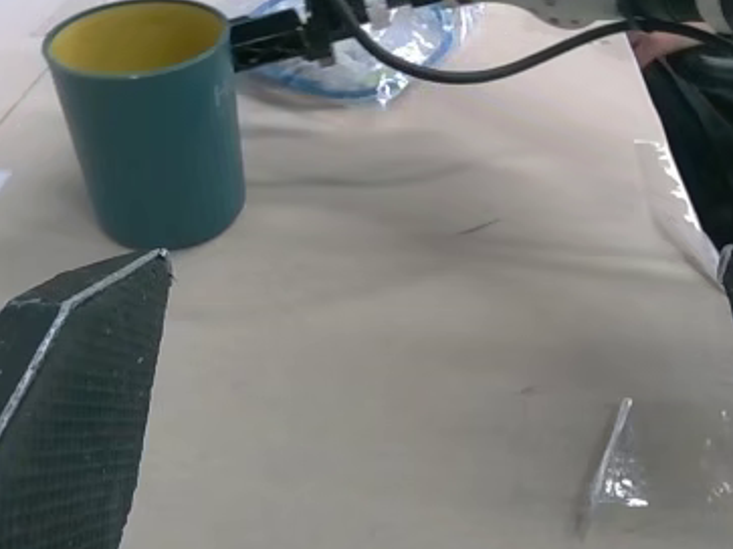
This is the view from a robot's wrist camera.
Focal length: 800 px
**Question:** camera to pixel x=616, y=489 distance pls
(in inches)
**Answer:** 11 inches.

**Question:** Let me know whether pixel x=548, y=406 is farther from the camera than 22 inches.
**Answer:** No.

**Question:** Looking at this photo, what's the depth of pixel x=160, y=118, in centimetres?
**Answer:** 34 centimetres.

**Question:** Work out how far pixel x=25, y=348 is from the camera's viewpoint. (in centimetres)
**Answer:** 7 centimetres.

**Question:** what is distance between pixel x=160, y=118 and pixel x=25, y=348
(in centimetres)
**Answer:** 28 centimetres.

